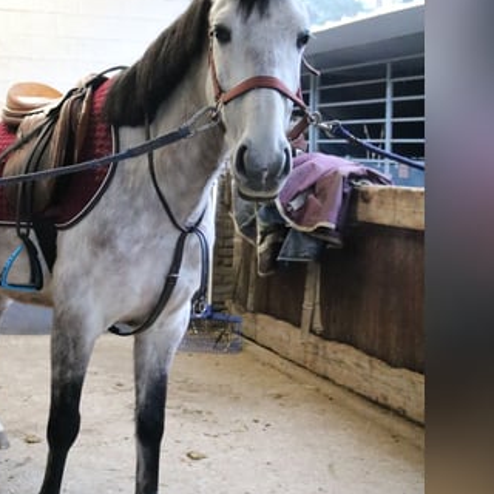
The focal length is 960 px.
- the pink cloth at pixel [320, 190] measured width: 36.0 centimetres
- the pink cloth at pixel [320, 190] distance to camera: 360.8 centimetres
